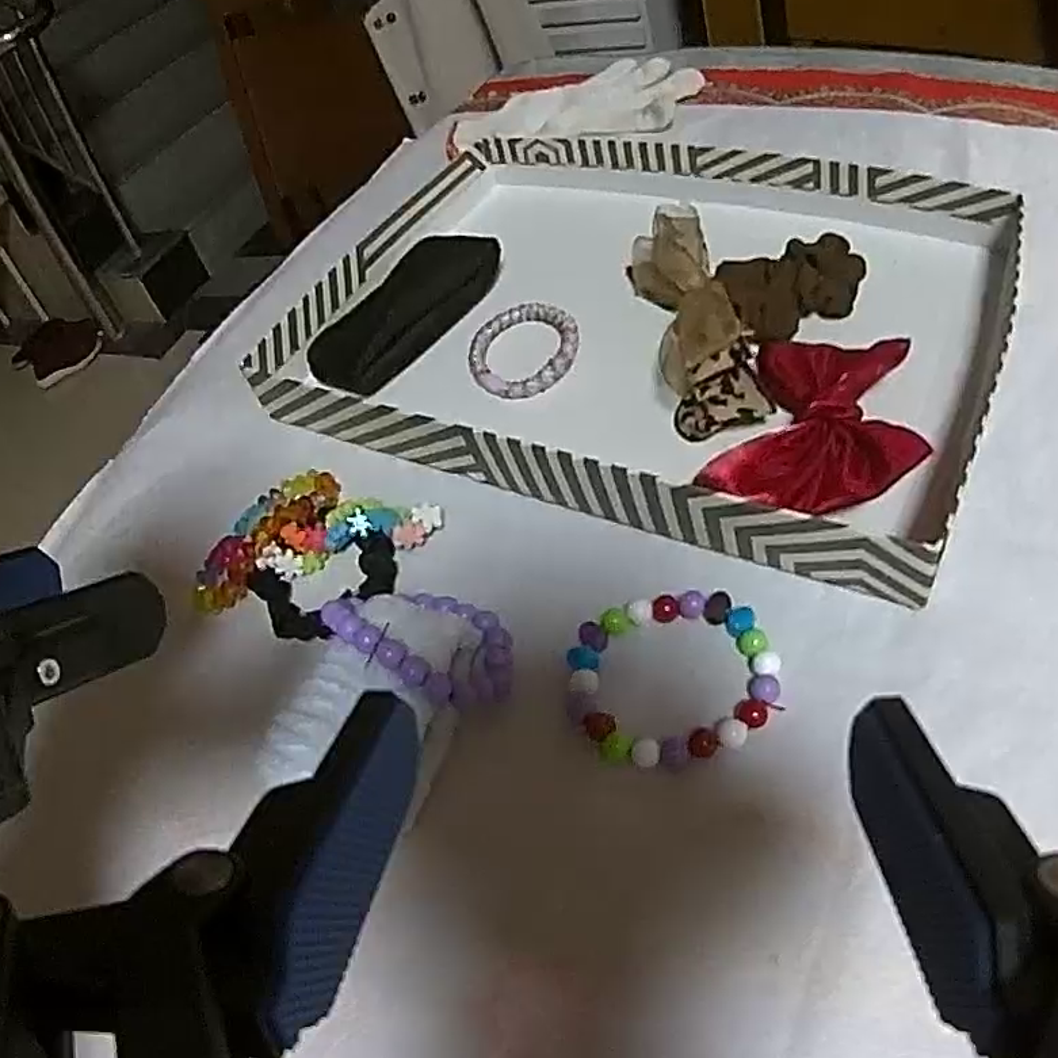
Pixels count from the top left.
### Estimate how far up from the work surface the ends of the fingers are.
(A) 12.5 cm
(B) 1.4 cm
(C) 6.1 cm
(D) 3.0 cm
A

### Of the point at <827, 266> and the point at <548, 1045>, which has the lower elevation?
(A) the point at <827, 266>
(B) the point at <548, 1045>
B

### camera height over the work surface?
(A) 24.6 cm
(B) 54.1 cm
A

